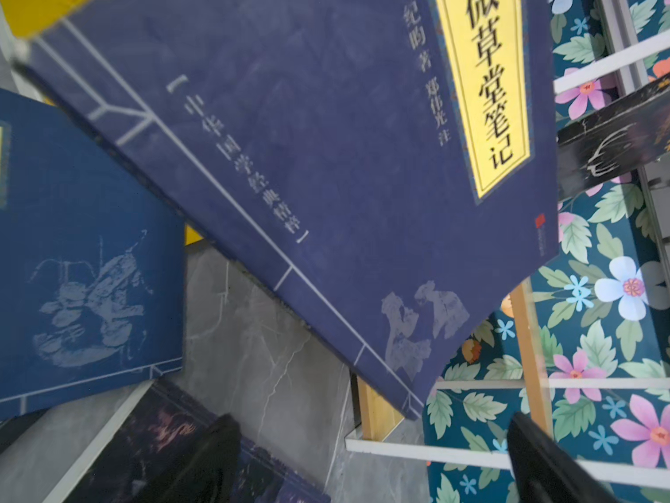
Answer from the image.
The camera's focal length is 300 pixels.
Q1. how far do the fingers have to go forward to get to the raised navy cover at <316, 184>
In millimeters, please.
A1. 35

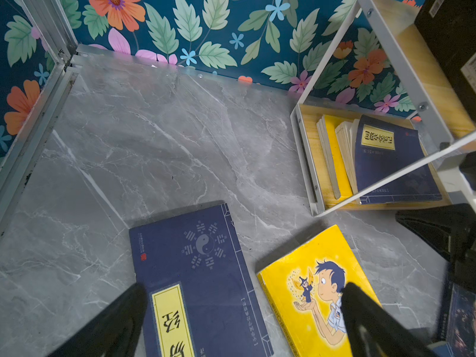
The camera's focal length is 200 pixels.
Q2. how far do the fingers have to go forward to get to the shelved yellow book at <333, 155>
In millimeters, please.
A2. 248

